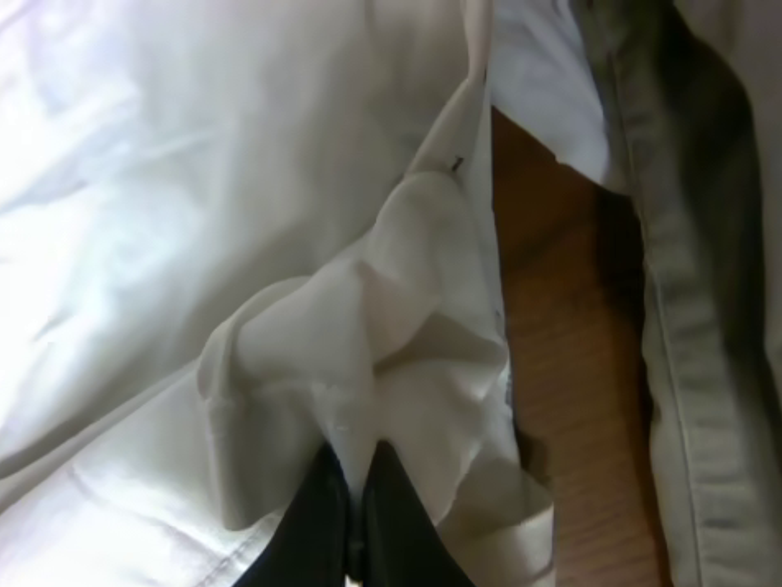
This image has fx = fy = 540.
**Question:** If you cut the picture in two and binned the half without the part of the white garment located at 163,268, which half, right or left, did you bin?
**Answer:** right

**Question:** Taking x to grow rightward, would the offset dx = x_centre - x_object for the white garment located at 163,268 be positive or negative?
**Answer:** positive

